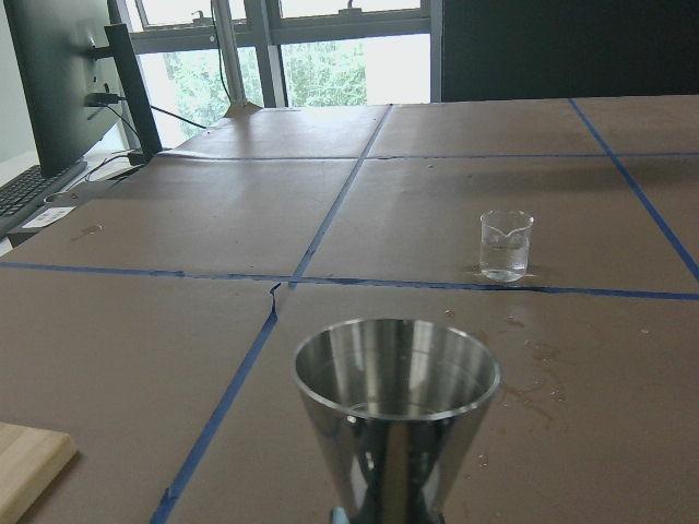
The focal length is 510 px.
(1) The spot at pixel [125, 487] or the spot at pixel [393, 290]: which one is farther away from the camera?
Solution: The spot at pixel [393, 290] is deeper.
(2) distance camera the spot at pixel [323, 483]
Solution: That's 0.323 meters.
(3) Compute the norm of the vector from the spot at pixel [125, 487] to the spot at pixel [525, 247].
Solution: About 0.392 meters, straight-line.
